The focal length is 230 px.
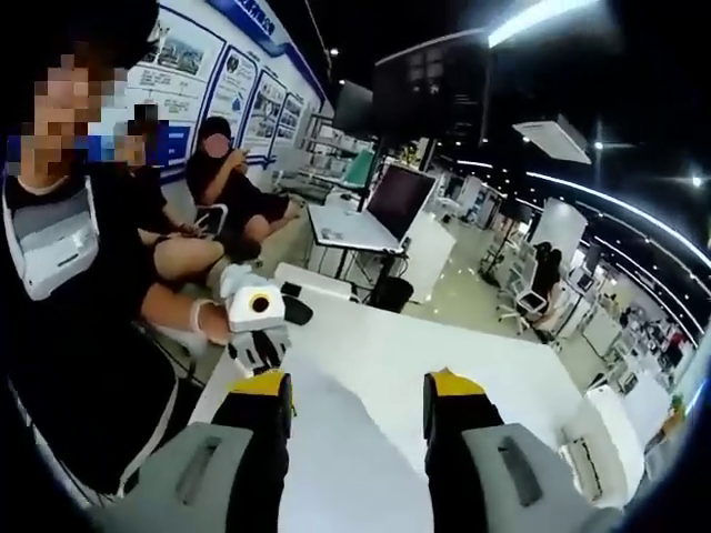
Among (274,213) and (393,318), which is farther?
(274,213)

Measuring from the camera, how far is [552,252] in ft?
6.980

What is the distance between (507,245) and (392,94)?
4.138m

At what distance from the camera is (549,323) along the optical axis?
96.64 inches

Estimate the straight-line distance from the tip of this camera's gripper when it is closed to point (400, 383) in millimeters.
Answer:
365

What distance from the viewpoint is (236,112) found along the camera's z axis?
1700mm

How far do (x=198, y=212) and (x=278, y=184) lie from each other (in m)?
1.975

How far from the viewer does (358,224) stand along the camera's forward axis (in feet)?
2.584

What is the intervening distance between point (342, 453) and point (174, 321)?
361 millimetres

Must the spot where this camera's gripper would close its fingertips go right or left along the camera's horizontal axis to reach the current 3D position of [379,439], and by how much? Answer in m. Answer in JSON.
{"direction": "right", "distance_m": 0.027}

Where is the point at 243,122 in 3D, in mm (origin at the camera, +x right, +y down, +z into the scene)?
(-1208, -1587, 1946)

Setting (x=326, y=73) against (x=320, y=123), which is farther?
(x=320, y=123)

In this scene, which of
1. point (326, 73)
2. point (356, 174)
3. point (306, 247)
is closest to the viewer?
point (356, 174)

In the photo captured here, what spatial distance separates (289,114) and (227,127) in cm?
237.5

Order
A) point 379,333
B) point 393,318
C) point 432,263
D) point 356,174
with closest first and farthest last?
point 379,333
point 393,318
point 356,174
point 432,263

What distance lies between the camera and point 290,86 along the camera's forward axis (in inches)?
100.38

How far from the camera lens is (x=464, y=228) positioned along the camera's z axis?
16.432 ft

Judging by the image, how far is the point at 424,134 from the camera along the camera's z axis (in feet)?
2.010

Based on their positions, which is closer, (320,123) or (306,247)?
(306,247)

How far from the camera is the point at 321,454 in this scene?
0.263 meters

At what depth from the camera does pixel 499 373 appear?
53.3 cm

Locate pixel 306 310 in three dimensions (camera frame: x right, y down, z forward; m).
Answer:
(-0.114, 0.093, 0.523)

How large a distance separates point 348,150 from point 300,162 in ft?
3.331

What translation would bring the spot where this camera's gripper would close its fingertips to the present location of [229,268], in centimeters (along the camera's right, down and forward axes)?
(-18.0, -5.8, 15.3)

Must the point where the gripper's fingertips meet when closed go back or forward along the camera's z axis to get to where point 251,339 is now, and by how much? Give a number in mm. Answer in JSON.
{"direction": "forward", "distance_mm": 140}

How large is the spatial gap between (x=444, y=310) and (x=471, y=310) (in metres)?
0.516

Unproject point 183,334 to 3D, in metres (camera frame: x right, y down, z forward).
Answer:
(-0.398, 0.151, 0.420)
